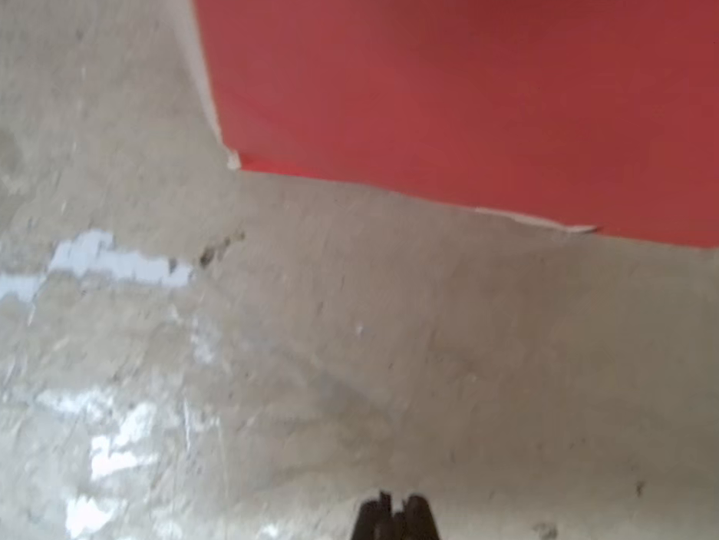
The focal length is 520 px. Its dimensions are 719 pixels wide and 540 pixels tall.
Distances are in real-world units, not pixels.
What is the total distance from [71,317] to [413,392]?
9.3 centimetres

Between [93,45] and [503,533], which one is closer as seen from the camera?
[93,45]

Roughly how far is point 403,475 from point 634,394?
0.248 feet

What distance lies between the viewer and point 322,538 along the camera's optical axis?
150 mm

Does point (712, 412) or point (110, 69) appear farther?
point (712, 412)

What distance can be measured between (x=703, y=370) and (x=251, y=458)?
0.14 metres

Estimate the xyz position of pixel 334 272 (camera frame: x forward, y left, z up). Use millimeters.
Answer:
(146, 6, 0)

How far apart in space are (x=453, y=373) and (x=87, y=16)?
5.26 inches

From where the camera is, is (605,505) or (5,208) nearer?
(5,208)

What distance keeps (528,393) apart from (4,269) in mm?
145

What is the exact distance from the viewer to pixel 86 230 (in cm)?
13.8

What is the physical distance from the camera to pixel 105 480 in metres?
0.14

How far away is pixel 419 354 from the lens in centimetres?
15.0

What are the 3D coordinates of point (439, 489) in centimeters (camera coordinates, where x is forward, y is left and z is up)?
(15.3, -2.4, -5.9)

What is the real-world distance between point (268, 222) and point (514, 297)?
7.4 centimetres

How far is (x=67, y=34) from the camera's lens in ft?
0.44

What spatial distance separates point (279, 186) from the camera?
5.61 inches

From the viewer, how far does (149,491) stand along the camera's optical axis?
144 millimetres

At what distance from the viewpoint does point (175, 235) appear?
0.461 ft

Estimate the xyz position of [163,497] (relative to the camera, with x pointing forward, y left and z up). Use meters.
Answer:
(0.144, 0.051, -0.055)

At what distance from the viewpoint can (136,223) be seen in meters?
0.14
